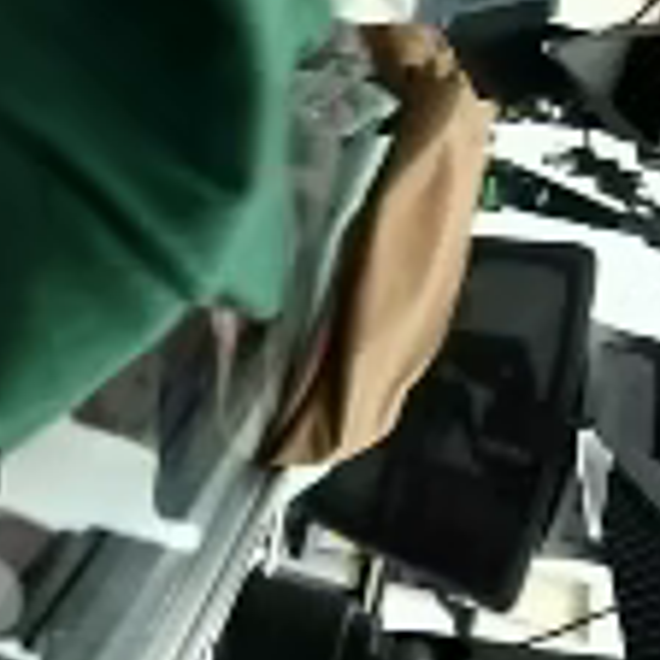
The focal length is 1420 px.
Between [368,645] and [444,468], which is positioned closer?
[368,645]

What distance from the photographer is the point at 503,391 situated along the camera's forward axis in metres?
1.836

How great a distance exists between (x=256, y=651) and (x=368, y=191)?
1.015 ft

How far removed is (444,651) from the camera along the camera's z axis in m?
0.876

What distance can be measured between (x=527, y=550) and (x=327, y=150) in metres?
1.039

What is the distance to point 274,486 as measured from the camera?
0.991 m

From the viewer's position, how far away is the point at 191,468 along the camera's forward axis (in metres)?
0.762

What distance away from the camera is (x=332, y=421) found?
3.357ft

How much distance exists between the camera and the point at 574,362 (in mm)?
1820

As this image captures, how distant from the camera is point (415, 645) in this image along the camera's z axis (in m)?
0.875

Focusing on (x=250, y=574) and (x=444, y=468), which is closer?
(x=250, y=574)

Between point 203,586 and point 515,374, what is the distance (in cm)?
105.4

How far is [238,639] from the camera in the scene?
0.853 metres

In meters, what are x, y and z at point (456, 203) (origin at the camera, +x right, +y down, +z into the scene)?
(0.092, -0.092, 1.030)

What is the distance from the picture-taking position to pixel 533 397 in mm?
1825

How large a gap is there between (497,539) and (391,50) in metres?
1.016

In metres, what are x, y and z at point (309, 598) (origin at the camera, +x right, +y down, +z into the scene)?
(-0.013, 0.163, 0.870)

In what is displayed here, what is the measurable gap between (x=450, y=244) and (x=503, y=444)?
82.3 cm

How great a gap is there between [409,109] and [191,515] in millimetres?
319

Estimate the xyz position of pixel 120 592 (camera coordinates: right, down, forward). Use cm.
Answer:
(-9.6, 12.1, 65.5)
